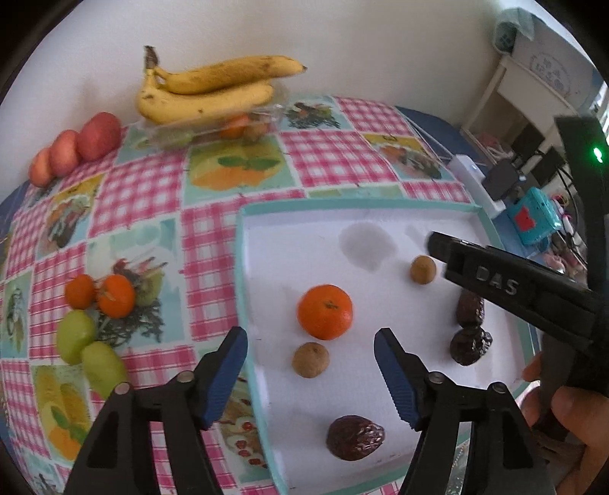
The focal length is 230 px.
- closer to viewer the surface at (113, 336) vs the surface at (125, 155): the surface at (113, 336)
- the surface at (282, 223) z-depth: 205 mm
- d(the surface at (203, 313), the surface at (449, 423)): 174 mm
